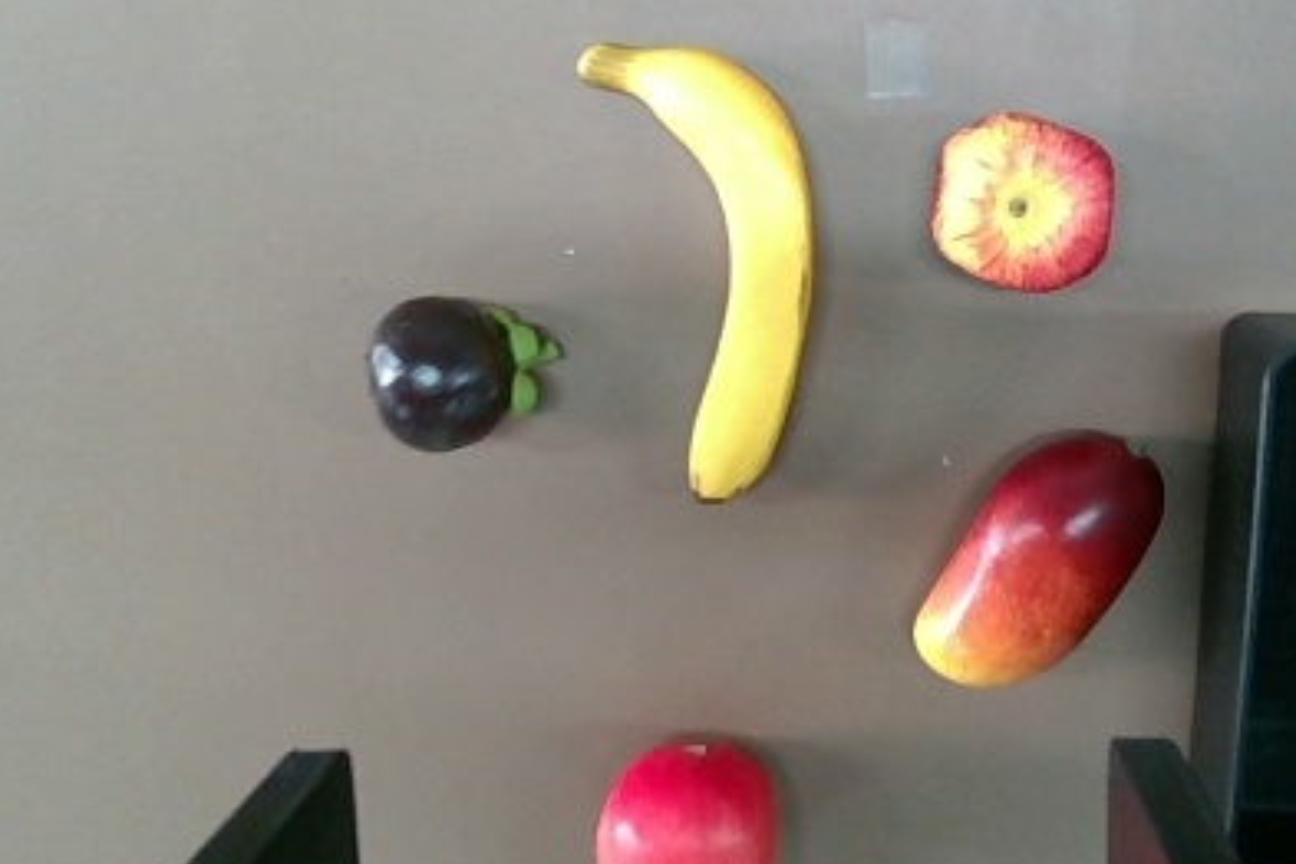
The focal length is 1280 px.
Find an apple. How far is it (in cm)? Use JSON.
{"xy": [690, 822], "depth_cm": 51.3}
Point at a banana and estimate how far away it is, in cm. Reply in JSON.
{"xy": [704, 97], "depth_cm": 49.4}
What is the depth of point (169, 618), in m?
0.577
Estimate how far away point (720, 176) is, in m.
0.496
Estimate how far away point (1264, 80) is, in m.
0.504
